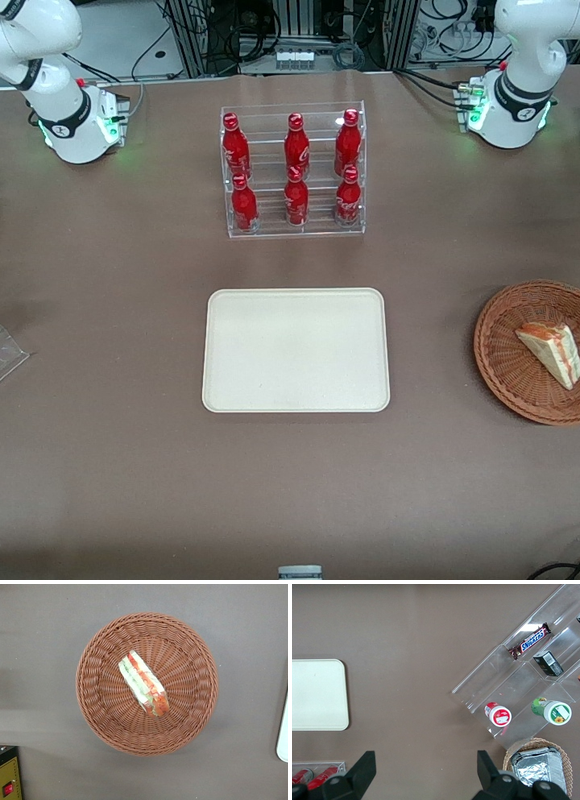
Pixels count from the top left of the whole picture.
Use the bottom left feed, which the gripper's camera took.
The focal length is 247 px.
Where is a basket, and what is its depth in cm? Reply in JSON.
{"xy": [101, 710], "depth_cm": 55.4}
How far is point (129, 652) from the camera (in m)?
0.527
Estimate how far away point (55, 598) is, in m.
0.521
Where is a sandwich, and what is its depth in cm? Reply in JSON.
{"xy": [144, 684], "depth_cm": 45.0}
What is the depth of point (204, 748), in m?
0.593
